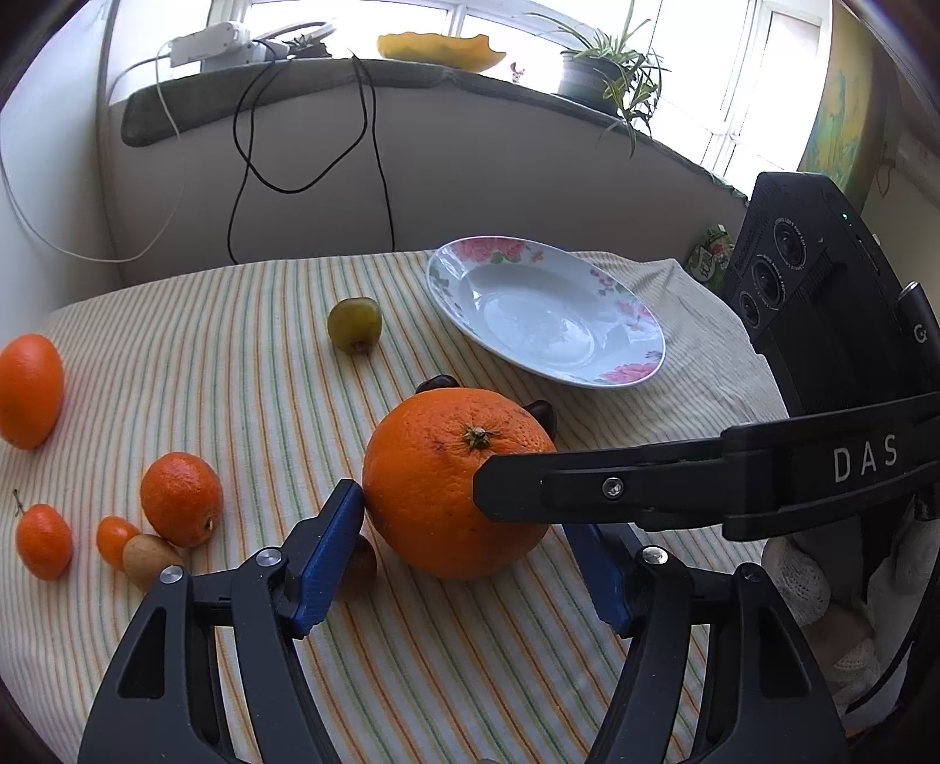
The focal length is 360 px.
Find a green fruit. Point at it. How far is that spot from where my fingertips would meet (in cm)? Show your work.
Where the fingertips would meet: at (462, 485), depth ≈ 13.1 cm
Green fruit: at (354, 325), depth ≈ 19.3 cm
Forward = object depth - fingertip depth = 19.3 - 13.1 = 6.2 cm
Right of the fingertips ≈ -6.0 cm
Down from the fingertips ≈ -7.1 cm
Total distance = √(forward² + right² + down²) = √(6.2² + (-6.0)² + (-7.1)²) = 11.2 cm
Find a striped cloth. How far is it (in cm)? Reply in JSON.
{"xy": [235, 365], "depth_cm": 18.1}
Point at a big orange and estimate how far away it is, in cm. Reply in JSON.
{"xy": [453, 482], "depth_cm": 10.1}
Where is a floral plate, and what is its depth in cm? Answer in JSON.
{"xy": [617, 377], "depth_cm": 20.0}
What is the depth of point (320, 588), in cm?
7.3
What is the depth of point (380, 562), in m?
0.128
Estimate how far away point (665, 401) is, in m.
0.236
